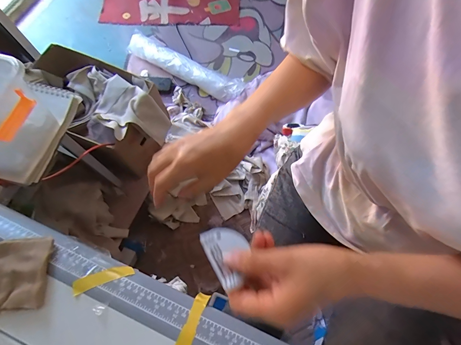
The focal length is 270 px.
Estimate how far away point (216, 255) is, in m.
0.278
